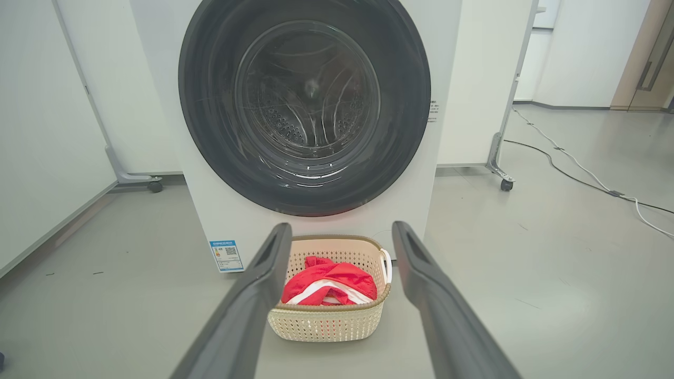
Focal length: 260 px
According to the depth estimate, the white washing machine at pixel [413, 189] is 60.1 cm from the camera.
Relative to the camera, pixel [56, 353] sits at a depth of 50.5 cm.
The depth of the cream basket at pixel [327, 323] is 46.5 cm.
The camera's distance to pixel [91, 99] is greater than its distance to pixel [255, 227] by 36.7 cm.
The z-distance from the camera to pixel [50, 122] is 79.5 cm.
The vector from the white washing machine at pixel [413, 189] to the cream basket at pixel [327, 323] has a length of 33.4 cm.
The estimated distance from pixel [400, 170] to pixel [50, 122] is 110.6 cm.
